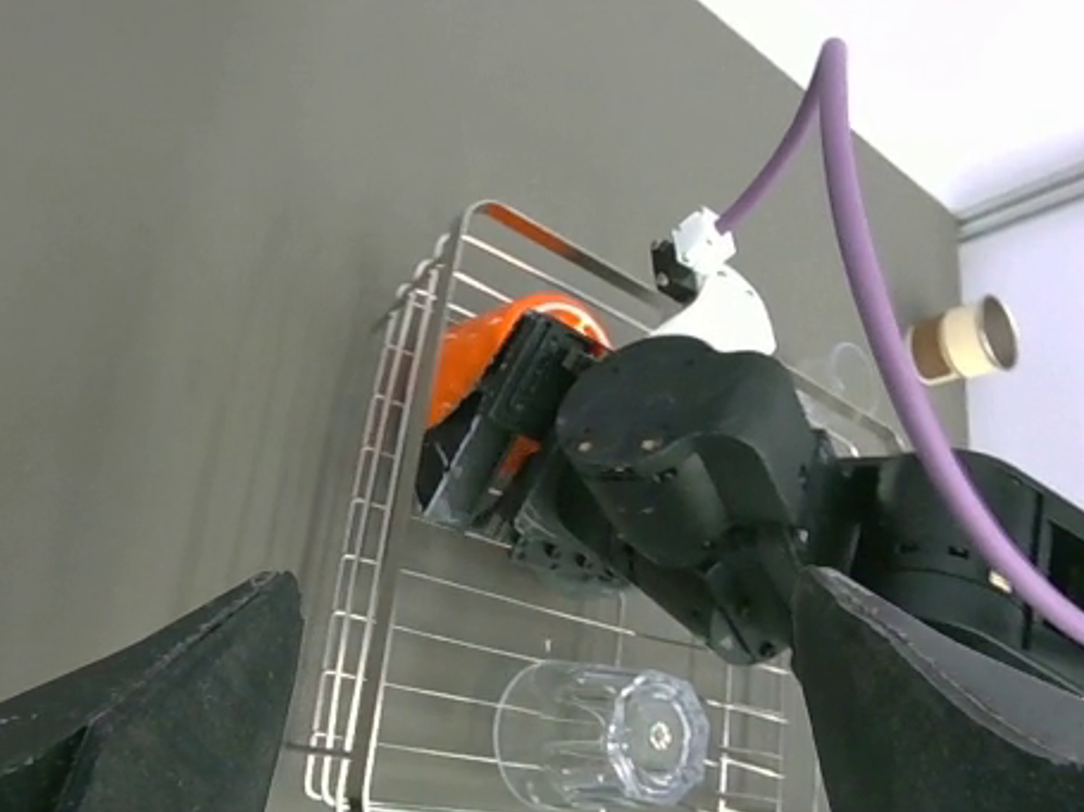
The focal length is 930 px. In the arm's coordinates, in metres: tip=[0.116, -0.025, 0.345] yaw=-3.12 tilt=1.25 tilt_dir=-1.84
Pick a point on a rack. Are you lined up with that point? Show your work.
Rack: pixel (439, 620)
Where the gripper would land if it went straight down: (48, 675)
Offset right in the image ≈ 0.197 m
Offset up in the image ≈ 0.039 m
Image right, in the arm's axes = (cos(yaw), sin(yaw)) = (cos(-3.12), sin(-3.12)) = (-1.000, -0.022)
Image up, in the arm's axes = (-sin(yaw), cos(yaw)) = (0.022, -1.000)
Move = offset right * image right + offset up * image up = 0.197 * (-1.000, -0.022) + 0.039 * (0.022, -1.000) = (-0.196, -0.043) m
New position = tip + move = (0.116, -0.025) + (-0.196, -0.043) = (-0.080, -0.068) m
Length of the move = sqrt((-0.196)^2 + (-0.043)^2) = 0.201 m
Lined up (within 0.02 m)? 0.201 >= 0.02, so no
